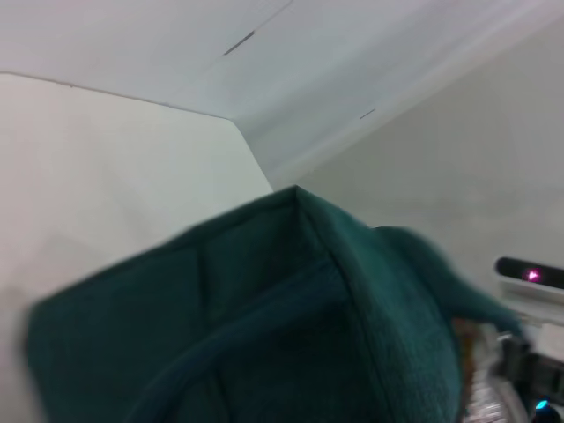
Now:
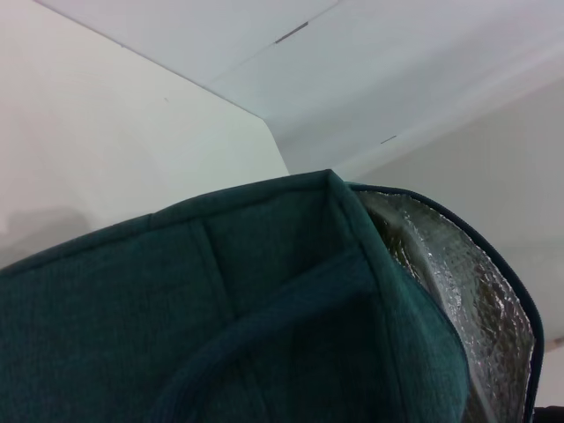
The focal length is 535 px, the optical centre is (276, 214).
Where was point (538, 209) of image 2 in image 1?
[523, 165]
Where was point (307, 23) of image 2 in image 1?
[253, 32]
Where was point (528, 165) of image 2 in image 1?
[509, 122]
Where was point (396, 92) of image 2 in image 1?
[362, 73]
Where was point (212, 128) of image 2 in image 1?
[174, 144]
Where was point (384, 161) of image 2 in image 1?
[367, 133]
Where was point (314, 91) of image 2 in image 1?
[276, 87]
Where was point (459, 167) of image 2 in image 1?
[442, 131]
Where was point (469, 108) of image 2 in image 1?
[444, 74]
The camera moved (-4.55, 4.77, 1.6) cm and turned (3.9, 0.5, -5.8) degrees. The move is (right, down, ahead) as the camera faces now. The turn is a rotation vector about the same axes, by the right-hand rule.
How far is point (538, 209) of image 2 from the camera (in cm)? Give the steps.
Same point in image 1: (523, 165)
Lens distortion: small
With the camera's turn undone = (523, 165) rotated by (-3.9, -0.5, 5.8) degrees = (519, 226)
Shift in x = 519 - 538 = -19 px
Pixels from centre = 519 - 276 = 243 px
Depth = (focal length * move right - pixels from centre * move ahead) / shift = (535 * (-4.55) - 243 * 1.6) / (-19) = (-2434.25 - 388.8) / (-19) = -2823.05 / (-19) = 148.6 cm
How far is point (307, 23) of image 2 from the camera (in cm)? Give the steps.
Same point in image 1: (253, 32)
Lens distortion: small
With the camera's turn undone = (253, 32) rotated by (-3.9, -0.5, 5.8) degrees = (265, 70)
Shift in y = 70 - 23 = 47 px
Pixels from centre = 70 - 214 = -144 px
Depth = (focal length * move down - pixels from centre * move ahead) / shift = (535 * 4.77 - (-144) * 1.6) / 47 = (2551.95 - (-230.4)) / 47 = 2782.35 / 47 = 59.2 cm
